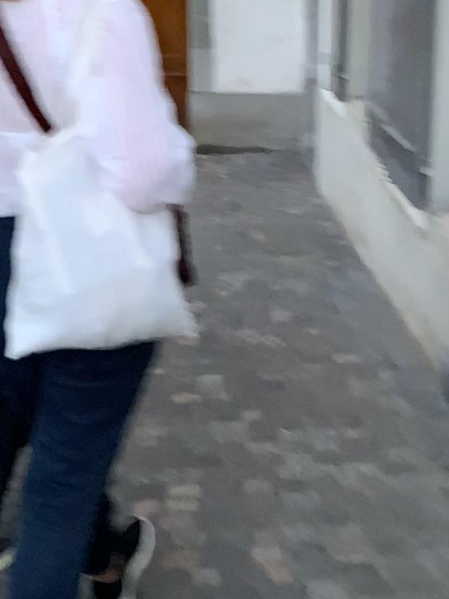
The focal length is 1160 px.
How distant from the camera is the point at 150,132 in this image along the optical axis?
181cm

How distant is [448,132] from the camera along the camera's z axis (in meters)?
4.24

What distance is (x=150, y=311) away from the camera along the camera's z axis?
1.82m

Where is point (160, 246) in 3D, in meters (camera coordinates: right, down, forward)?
(-0.10, -0.09, 1.85)

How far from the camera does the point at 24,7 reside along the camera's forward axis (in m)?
1.83

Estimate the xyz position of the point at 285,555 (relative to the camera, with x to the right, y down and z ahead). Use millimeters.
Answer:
(149, 633, 2961)

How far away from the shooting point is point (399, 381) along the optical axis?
421cm

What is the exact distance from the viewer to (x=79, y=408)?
6.62 ft

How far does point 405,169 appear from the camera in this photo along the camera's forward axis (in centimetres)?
469

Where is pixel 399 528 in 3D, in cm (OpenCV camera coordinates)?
(45, 58, 308)

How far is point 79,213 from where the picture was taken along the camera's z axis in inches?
69.7

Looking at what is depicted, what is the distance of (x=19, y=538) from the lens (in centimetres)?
213
